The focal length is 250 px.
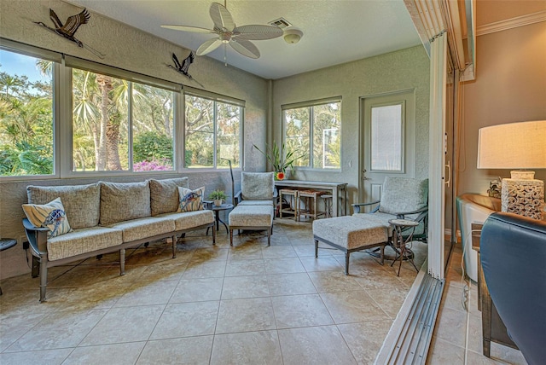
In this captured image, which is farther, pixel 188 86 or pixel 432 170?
pixel 188 86

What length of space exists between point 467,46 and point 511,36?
1.49 ft

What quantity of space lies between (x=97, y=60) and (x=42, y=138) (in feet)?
3.66

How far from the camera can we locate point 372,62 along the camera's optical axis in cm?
438

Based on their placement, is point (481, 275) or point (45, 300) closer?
point (481, 275)

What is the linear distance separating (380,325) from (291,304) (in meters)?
0.65

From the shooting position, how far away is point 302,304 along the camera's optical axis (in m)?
2.03

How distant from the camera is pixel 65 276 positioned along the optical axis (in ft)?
8.31

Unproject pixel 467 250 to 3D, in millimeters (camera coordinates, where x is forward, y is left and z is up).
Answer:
(2348, -1805, -631)

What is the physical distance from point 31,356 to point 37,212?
129cm

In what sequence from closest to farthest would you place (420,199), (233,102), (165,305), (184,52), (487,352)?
(487,352), (165,305), (420,199), (184,52), (233,102)

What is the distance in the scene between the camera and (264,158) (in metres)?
5.66

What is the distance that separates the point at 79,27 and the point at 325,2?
2818 mm

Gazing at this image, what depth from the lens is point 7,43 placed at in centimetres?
244

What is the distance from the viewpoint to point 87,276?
2.54m

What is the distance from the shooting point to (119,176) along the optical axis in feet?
11.0

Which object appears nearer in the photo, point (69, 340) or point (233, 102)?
point (69, 340)

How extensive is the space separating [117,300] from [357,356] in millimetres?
1890

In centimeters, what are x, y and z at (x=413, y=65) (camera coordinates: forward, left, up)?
(397, -221, 185)

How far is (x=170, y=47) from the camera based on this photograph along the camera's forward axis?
3834 mm

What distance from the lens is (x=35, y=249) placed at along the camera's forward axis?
2.13 m

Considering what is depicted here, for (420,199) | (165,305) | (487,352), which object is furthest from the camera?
(420,199)

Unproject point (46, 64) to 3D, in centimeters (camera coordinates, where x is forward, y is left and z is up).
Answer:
(274, 246, 128)
